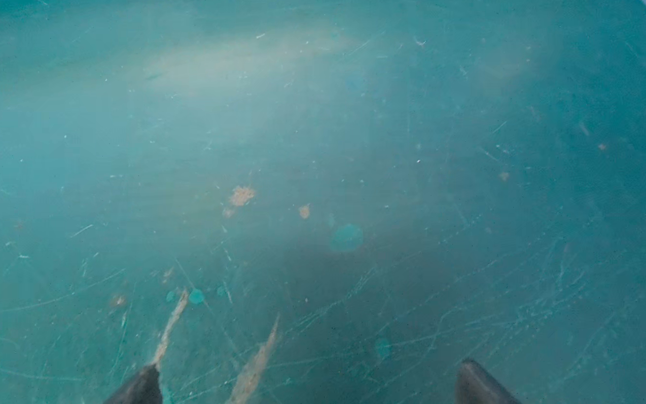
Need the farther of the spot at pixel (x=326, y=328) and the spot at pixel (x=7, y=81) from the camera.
The spot at pixel (x=7, y=81).
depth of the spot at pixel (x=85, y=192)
~8.1 in.
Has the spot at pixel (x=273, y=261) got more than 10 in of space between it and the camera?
No.
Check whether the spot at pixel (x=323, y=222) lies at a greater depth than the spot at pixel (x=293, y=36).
No.
